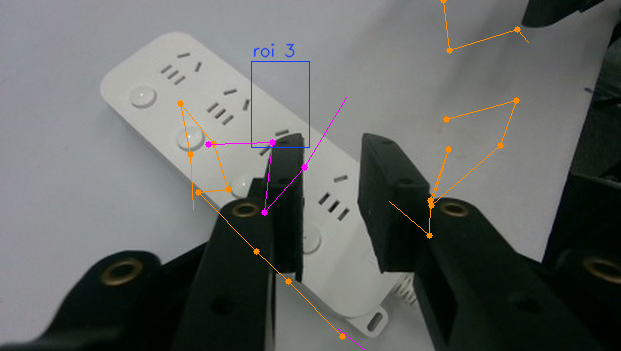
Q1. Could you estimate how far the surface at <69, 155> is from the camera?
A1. 20.6 cm

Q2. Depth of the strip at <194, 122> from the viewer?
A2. 18.2 cm

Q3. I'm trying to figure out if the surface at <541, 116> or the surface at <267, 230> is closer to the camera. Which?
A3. the surface at <267, 230>

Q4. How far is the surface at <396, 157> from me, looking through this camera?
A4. 9.5 cm

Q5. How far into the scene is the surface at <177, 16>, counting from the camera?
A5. 25.5 cm

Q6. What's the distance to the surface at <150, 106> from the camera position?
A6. 18.5 cm

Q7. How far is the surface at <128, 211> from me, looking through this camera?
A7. 19.3 cm

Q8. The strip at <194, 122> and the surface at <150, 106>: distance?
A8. 2.9 cm

